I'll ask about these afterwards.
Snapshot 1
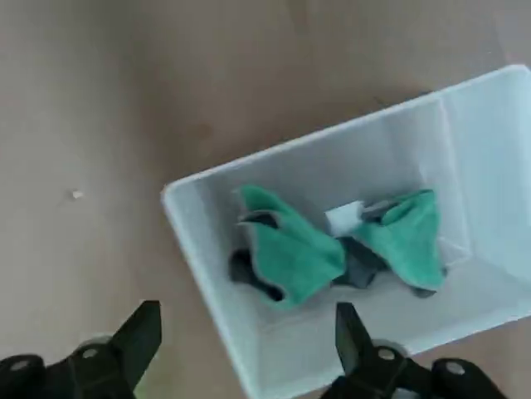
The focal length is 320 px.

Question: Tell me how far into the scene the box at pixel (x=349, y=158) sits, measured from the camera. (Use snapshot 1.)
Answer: Maybe 367 mm.

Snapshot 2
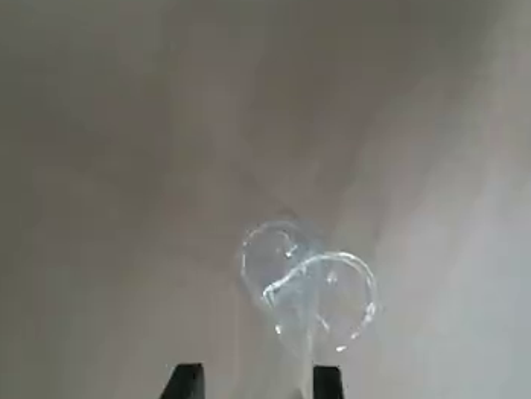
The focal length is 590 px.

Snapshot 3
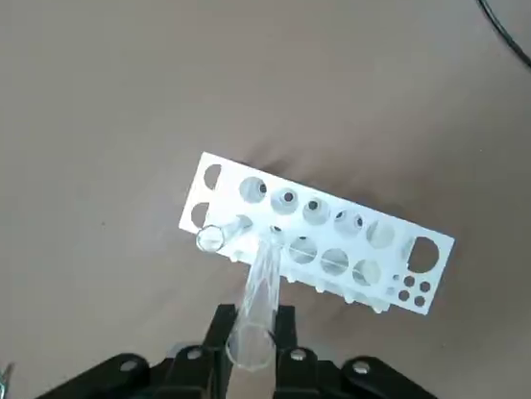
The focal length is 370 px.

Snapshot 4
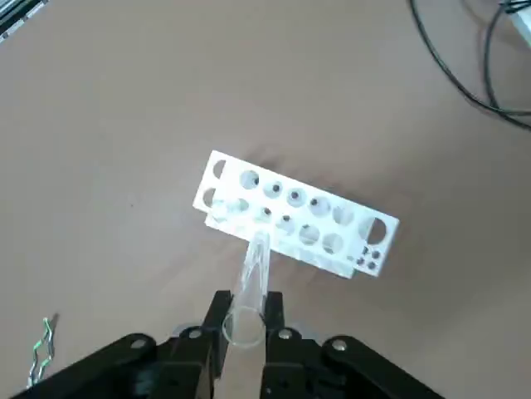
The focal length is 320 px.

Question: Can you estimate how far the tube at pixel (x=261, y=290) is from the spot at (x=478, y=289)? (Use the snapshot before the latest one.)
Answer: roughly 327 mm

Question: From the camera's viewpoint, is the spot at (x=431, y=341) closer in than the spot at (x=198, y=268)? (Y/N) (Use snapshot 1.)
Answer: N.

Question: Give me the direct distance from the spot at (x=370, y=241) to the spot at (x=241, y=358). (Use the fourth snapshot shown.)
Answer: approx 254 mm

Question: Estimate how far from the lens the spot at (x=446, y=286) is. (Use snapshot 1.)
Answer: Looks like 393 mm.

